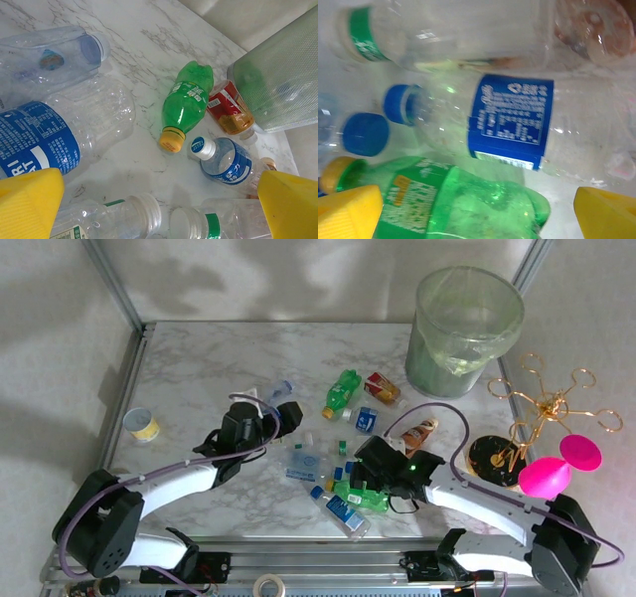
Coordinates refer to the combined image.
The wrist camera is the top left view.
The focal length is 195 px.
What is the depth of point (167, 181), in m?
0.260
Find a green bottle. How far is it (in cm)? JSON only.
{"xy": [188, 104], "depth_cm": 26.0}
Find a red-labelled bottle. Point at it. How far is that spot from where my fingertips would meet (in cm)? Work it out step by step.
Where the fingertips would meet: at (160, 179), depth ≈ 9.5 cm
Red-labelled bottle: at (228, 110), depth ≈ 34.7 cm
Forward = object depth - fingertip depth = 34.7 - 9.5 = 25.2 cm
Right of the fingertips ≈ 12.4 cm
Down from the fingertips ≈ -4.5 cm
Straight-line distance = sqrt(forward^2 + right^2 + down^2) = sqrt(25.2^2 + 12.4^2 + (-4.5)^2) = 28.4 cm
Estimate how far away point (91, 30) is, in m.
0.268
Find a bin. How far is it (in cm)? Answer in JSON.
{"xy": [278, 74], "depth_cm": 38.8}
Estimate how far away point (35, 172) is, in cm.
8.5
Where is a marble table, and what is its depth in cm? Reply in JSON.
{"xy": [164, 35], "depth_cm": 37.9}
